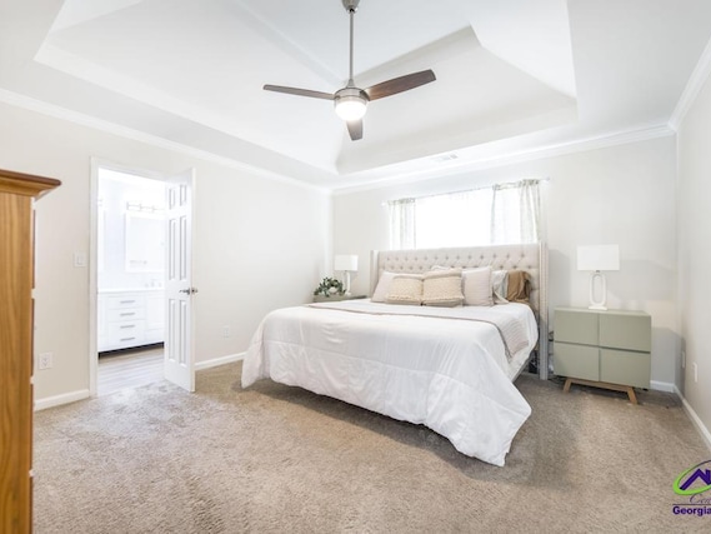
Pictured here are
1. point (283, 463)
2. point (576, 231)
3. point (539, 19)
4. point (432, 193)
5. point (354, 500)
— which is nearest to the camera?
point (354, 500)

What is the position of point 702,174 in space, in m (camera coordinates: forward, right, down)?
(2.44, 2.38, -0.63)

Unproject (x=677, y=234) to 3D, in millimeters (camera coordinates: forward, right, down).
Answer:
(3167, 2875, -290)

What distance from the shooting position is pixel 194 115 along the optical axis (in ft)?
10.4

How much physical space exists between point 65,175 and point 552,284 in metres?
4.77

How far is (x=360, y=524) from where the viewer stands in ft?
5.02

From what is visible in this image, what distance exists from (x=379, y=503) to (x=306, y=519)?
35 centimetres

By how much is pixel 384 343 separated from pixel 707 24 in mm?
2586

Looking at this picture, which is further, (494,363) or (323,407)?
(323,407)

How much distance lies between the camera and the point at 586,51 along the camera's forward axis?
219 centimetres

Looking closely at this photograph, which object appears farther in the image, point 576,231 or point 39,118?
point 576,231

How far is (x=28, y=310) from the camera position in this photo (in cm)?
82

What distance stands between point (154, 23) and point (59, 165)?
1.41m

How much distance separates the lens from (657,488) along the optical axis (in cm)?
181

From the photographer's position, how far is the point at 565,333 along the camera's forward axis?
3.26 m

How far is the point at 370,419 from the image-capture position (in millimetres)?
2561

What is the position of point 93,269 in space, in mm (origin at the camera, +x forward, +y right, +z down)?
(3045, -2332, 22)

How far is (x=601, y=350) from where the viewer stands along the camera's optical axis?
121 inches

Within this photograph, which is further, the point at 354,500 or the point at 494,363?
the point at 494,363

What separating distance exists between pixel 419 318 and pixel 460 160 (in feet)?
7.94

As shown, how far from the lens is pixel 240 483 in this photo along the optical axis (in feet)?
5.92

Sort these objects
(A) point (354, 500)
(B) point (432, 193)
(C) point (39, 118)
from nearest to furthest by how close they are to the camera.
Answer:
(A) point (354, 500) < (C) point (39, 118) < (B) point (432, 193)

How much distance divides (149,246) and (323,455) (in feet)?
16.0
